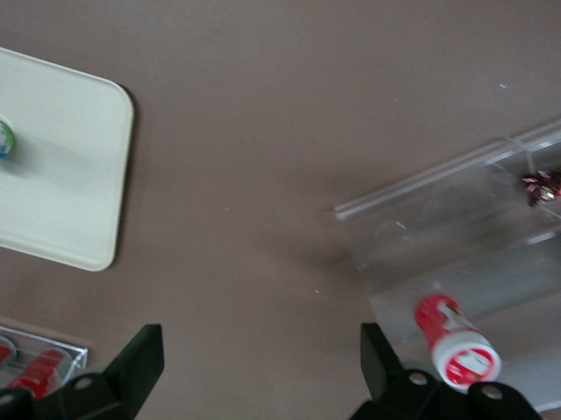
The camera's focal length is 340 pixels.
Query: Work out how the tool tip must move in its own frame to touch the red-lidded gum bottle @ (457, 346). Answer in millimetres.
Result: The TCP reaches the red-lidded gum bottle @ (457, 346) after a tool-frame translation of 166 mm right, 89 mm down and 141 mm forward.
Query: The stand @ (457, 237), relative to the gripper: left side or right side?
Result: Horizontally, the stand @ (457, 237) is offset from the gripper to the right.
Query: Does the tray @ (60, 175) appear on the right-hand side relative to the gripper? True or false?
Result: False
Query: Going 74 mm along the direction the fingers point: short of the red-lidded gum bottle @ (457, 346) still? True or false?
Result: True
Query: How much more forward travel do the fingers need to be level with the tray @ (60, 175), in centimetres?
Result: For the fingertips to be even with the tray @ (60, 175), the arm must advance 30.2 cm.
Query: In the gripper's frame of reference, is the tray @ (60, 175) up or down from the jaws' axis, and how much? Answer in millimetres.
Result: In the tool frame, the vertical correction needed to align with the tray @ (60, 175) is 62 mm up.
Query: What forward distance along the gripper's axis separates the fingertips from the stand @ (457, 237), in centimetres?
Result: Looking down the gripper's axis, the fingertips are behind the stand @ (457, 237) by 29.7 cm.
